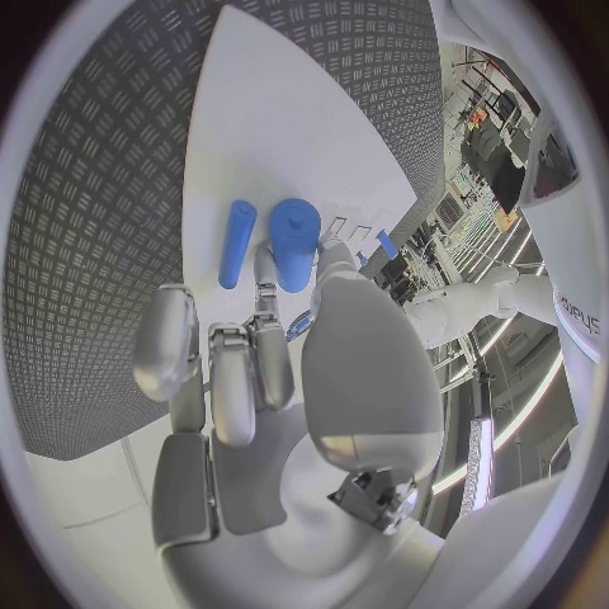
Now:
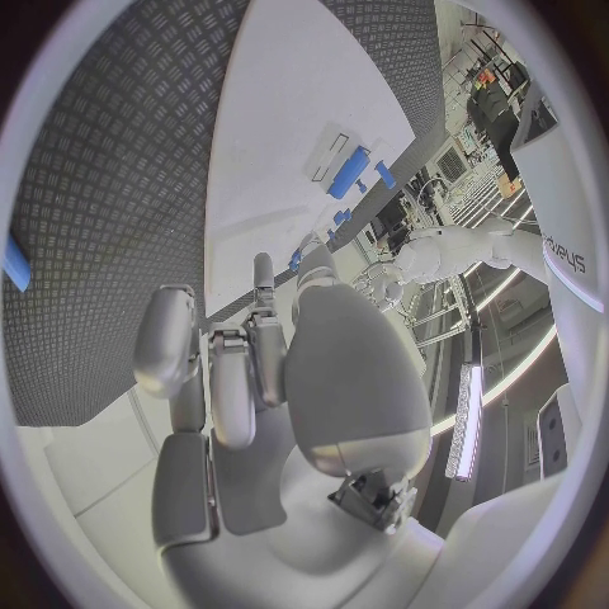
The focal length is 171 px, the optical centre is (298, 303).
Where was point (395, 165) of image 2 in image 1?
[395, 230]
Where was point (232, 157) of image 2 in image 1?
[209, 258]
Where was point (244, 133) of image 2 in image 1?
[219, 232]
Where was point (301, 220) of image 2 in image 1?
[297, 298]
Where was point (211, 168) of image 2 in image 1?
[185, 269]
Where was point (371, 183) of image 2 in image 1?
[371, 251]
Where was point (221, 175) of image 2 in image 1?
[198, 275]
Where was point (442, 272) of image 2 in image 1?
[448, 335]
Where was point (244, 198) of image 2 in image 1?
[228, 293]
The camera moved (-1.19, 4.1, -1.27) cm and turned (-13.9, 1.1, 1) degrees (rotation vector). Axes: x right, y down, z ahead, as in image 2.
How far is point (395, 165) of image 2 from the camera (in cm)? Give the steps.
Match in image 1: (395, 230)
Lens distortion: too large to triangulate
Estimated depth ≈ 31.9 cm
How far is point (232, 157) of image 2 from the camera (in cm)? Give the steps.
Match in image 1: (209, 258)
Lens distortion: too large to triangulate
Estimated depth ≈ 10.5 cm
